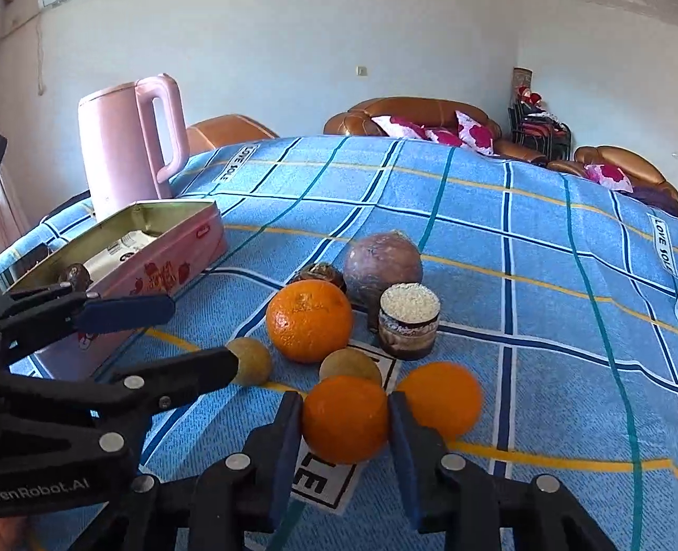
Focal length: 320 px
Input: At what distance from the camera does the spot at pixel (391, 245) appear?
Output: 0.187 metres
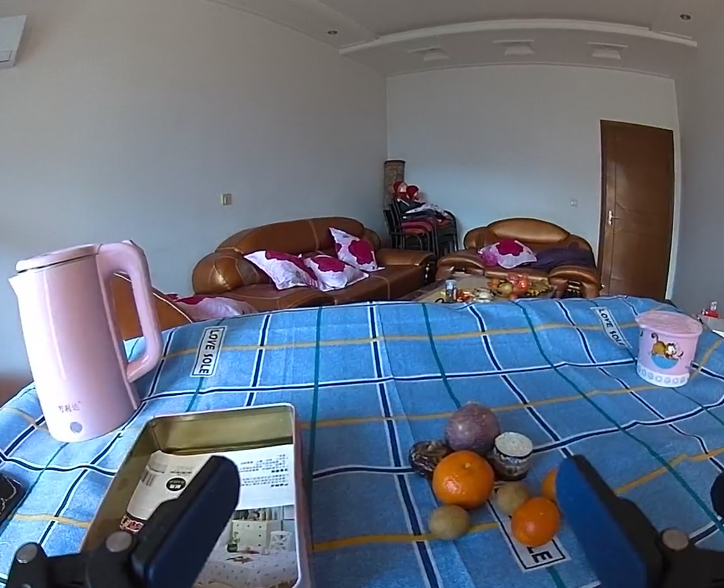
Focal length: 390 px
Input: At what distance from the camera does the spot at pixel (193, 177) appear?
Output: 2.500 metres
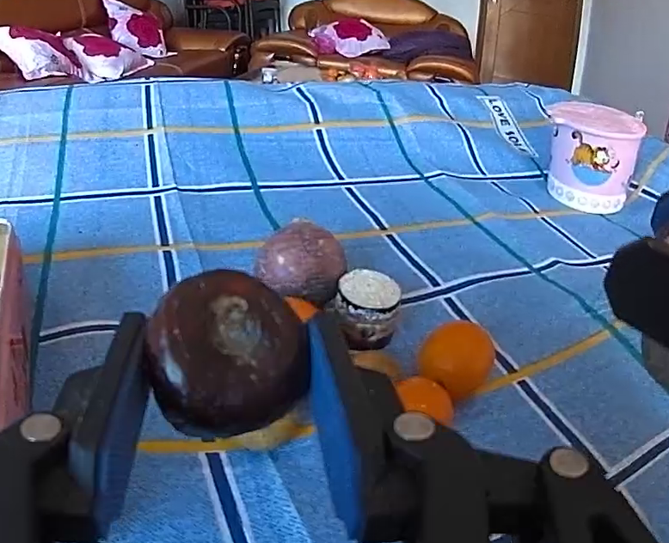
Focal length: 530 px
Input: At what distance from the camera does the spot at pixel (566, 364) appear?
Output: 0.267 metres
